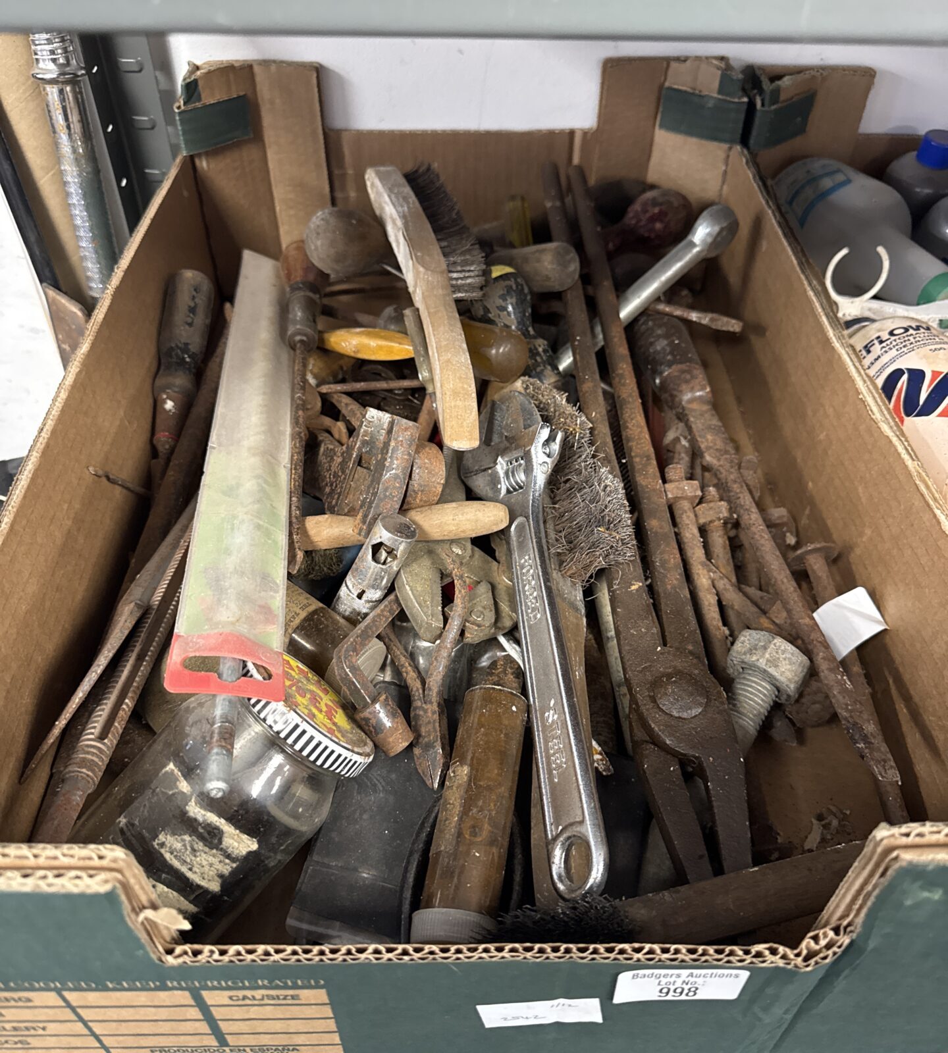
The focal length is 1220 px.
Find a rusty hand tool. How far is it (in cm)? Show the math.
Pixel: (649, 647)
Endpoints: (554, 168), (707, 874)
Apparent size = √((707 − 554)² + (874 − 168)²) = 722 px
Actual size ≈ 36.0 cm
Distance from the camera = focal length × actual size / apparent size = 1220 × 36.0 / 722 = 60.8 cm
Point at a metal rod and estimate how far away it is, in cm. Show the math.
Pixel: (76, 153)
Endpoints: (51, 33), (103, 292)
Apparent size = √((103 − 51)² + (292 − 33)²) = 264 px
Actual size ≈ 16.3 cm
Distance from the camera = focal length × actual size / apparent size = 1220 × 16.3 / 264 = 75.3 cm
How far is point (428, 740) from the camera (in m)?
0.592
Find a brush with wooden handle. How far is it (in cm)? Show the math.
Pixel: (429, 303)
Endpoints: (389, 166), (473, 447)
Apparent size = √((473 − 389)² + (447 − 166)²) = 293 px
Actual size ≈ 15.9 cm
Distance from the camera = focal length × actual size / apparent size = 1220 × 15.9 / 293 = 66.2 cm
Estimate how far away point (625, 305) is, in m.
0.792
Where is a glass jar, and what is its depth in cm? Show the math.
Pixel: (251, 807)
Endpoints: (141, 866), (343, 710)
Apparent size = √((343 − 141)² + (866 − 710)²) = 255 px
Actual size ≈ 11.8 cm
Distance from the camera = focal length × actual size / apparent size = 1220 × 11.8 / 255 = 56.5 cm
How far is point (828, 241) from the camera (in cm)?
83.6
